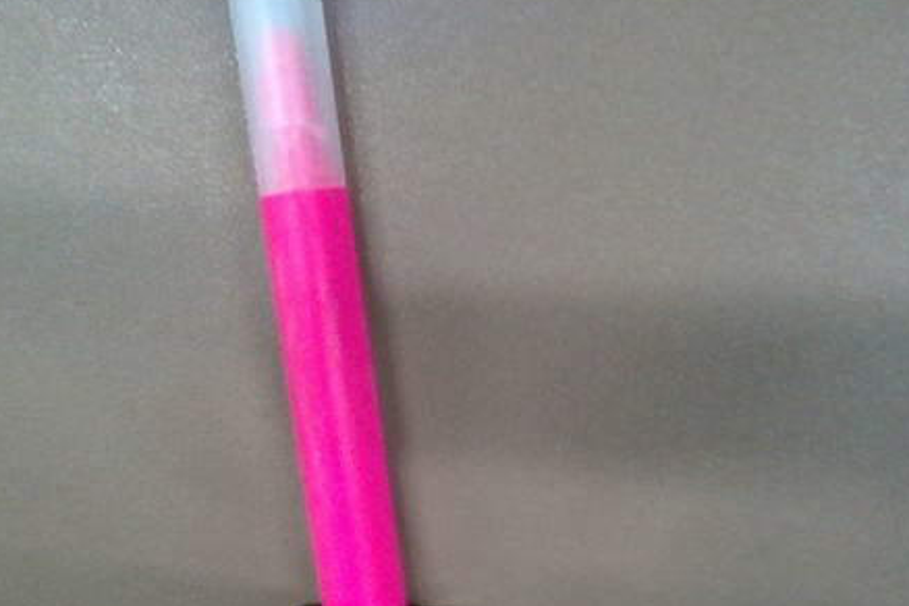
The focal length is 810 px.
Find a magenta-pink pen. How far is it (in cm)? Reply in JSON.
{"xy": [277, 3], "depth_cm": 12.7}
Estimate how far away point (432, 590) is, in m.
0.156
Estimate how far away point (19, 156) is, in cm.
14.6
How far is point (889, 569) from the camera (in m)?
0.148
